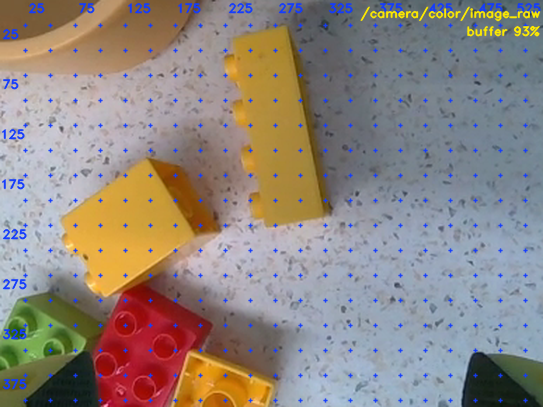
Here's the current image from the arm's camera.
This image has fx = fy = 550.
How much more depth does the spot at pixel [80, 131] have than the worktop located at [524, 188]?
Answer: approx. 3.0 cm
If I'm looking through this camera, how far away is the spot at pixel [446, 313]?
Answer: approx. 19.5 cm
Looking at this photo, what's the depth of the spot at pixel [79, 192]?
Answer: approx. 22.1 cm
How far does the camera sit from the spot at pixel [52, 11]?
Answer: approx. 22.1 cm
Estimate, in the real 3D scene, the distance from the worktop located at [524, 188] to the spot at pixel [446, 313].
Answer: approx. 5.1 cm
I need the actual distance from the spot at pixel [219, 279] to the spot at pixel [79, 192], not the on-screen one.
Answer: approx. 6.7 cm
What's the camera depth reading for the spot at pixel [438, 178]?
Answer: approx. 19.6 cm
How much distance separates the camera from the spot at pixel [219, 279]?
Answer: approx. 20.9 cm
